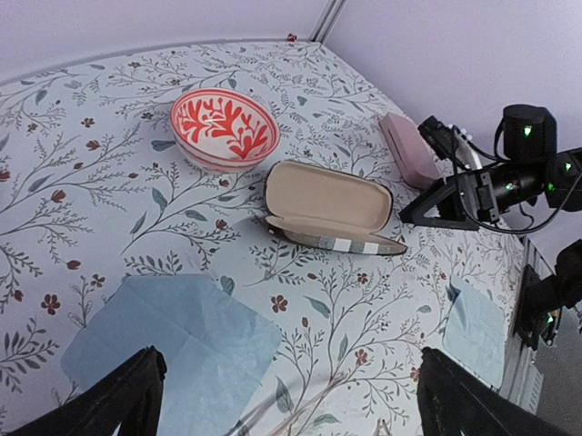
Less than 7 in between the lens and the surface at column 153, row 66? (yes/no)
No

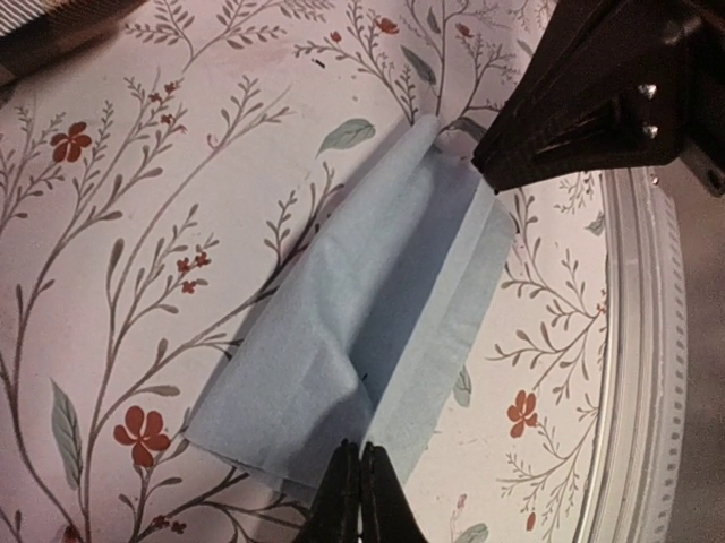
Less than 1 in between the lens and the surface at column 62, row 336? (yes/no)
No

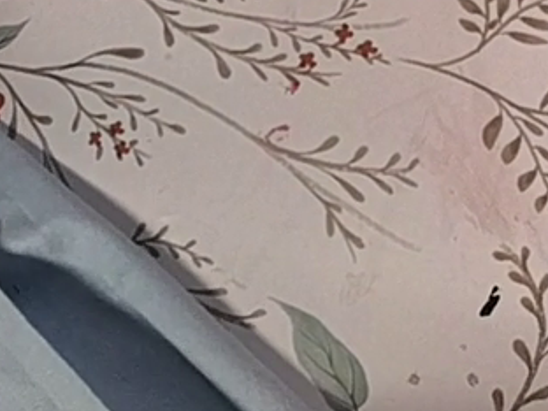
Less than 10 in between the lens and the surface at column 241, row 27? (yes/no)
Yes

